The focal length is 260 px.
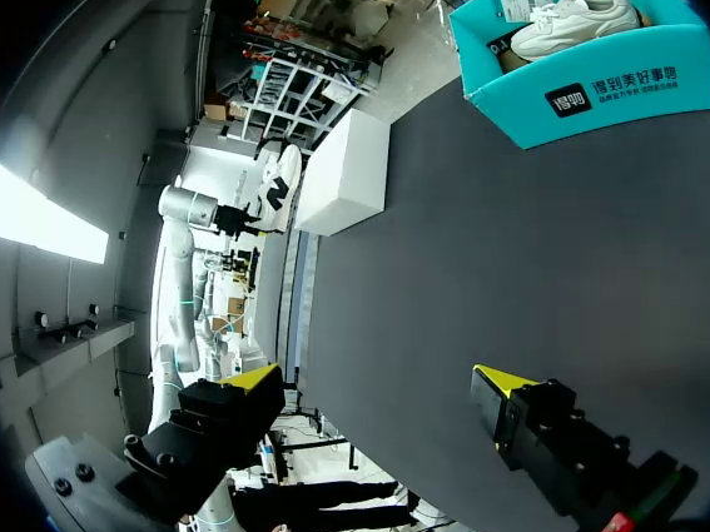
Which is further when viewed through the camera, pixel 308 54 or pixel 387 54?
pixel 387 54

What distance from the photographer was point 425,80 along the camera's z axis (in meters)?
1.929

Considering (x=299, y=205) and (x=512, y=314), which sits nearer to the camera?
(x=512, y=314)

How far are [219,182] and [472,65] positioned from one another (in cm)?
485.6

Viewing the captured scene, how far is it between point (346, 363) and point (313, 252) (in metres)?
0.559

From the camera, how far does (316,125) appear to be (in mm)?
3754

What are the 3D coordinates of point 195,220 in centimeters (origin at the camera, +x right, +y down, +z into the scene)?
(-48.6, -13.9, 68.8)

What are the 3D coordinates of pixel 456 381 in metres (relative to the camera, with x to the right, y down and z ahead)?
(0.174, 0.201, 0.402)

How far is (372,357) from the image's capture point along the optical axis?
2.089 feet

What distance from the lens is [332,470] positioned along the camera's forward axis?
2.295 meters

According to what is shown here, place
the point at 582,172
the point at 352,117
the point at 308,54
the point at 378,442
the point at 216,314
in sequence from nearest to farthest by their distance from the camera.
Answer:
the point at 582,172 < the point at 378,442 < the point at 352,117 < the point at 308,54 < the point at 216,314

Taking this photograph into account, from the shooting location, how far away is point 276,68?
2.606m

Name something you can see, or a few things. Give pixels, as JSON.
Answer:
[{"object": "teal shoebox", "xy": [660, 73]}]

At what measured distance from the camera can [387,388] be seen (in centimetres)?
56.3

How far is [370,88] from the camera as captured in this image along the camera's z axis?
2.836m

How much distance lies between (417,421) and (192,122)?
18.750 feet

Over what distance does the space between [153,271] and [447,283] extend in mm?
4936

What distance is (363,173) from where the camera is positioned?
0.672 meters
